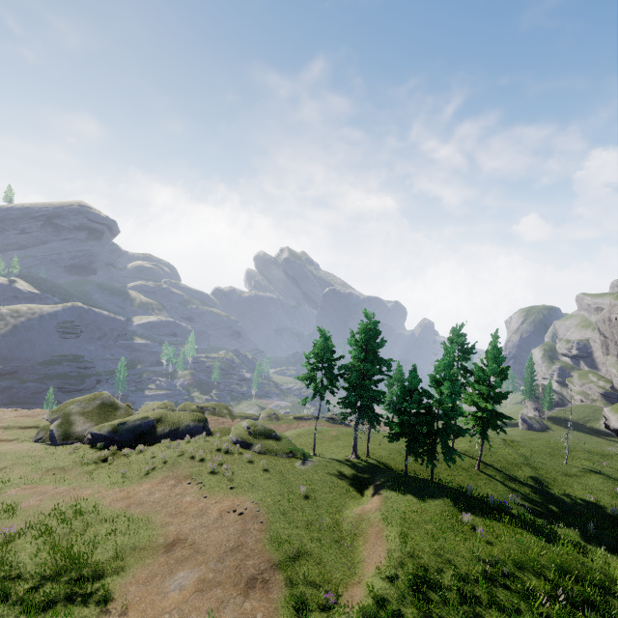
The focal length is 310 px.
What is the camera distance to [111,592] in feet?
46.4

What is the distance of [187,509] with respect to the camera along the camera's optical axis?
20.5 metres

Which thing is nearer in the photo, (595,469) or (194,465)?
(194,465)

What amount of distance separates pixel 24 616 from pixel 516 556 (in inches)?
880

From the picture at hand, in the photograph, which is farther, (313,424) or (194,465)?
(313,424)

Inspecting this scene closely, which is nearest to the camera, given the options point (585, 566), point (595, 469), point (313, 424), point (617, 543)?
point (585, 566)

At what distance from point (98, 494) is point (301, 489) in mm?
15148

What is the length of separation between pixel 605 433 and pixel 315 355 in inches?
2900

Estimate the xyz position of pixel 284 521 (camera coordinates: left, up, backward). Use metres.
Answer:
(1.54, -13.35, -19.38)

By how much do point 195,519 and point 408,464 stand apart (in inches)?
755

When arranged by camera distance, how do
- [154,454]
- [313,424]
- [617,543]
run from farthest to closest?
[313,424]
[154,454]
[617,543]

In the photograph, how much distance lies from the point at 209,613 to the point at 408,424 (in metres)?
16.9

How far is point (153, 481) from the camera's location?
80.0ft

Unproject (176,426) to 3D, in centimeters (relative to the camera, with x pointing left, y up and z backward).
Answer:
(1388, -1227, -3231)

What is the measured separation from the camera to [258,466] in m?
25.4

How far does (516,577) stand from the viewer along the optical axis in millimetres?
14336

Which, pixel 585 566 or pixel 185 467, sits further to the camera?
pixel 185 467

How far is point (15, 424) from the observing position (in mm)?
45250

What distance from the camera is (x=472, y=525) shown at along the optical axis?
18.0 meters

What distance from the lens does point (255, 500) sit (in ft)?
69.6

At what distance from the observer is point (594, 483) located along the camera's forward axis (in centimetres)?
2952

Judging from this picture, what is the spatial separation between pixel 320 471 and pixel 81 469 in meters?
21.2

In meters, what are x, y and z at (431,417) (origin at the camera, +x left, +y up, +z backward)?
(-9.39, -8.36, -23.77)
